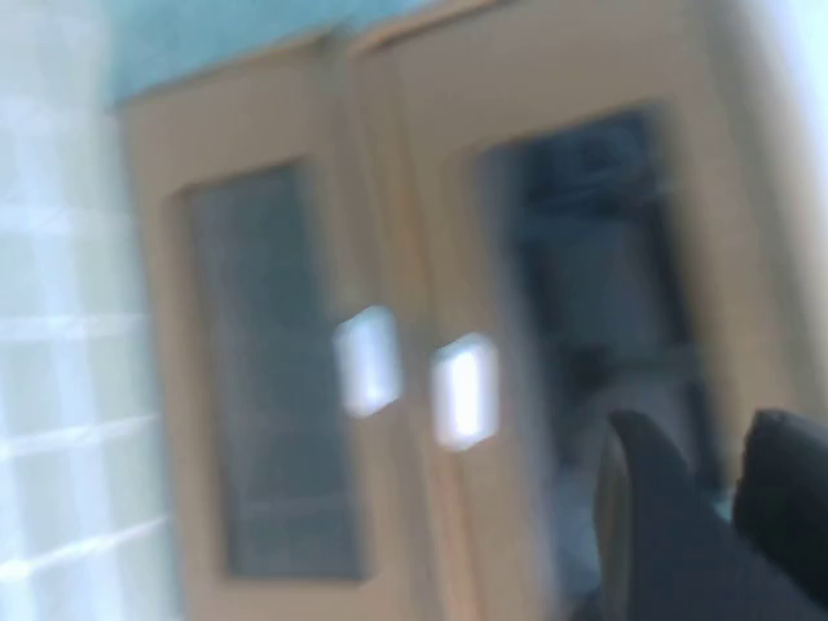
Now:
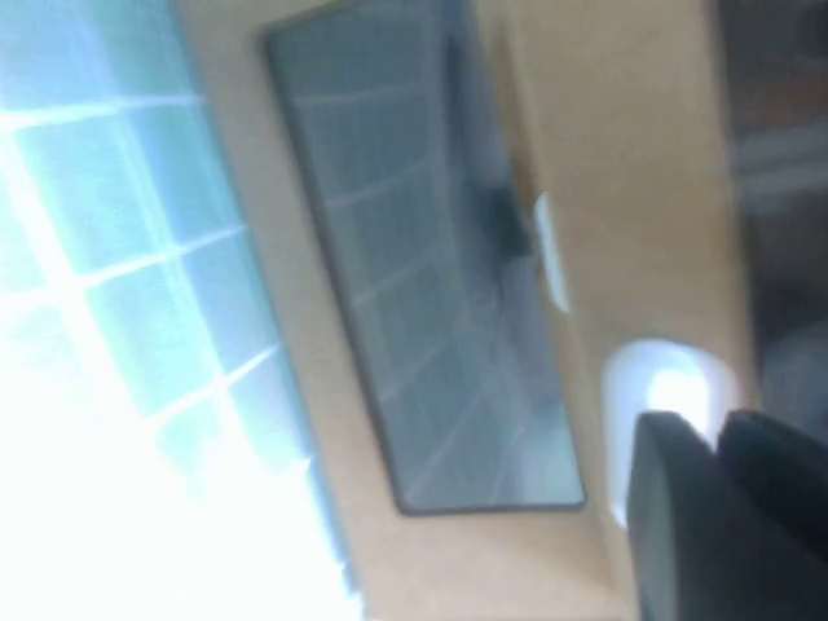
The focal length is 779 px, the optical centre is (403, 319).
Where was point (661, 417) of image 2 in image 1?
moved
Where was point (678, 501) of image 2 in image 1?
on the gripper
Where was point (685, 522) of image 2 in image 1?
on the gripper
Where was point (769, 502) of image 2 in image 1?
on the gripper
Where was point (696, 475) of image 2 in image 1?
on the gripper
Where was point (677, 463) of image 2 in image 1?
on the gripper
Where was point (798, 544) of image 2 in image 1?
on the gripper
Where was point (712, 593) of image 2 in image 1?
on the gripper
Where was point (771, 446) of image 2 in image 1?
on the gripper
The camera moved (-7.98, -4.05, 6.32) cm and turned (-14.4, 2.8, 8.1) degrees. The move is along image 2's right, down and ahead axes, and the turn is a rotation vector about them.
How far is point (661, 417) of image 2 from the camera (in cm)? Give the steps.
Match in image 1: it moved, so can't triangulate
Depth by eye ~ 11.1 cm
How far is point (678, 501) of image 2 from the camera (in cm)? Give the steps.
Match in image 1: it moves with the camera, so can't triangulate
Depth by eye ~ 8.3 cm
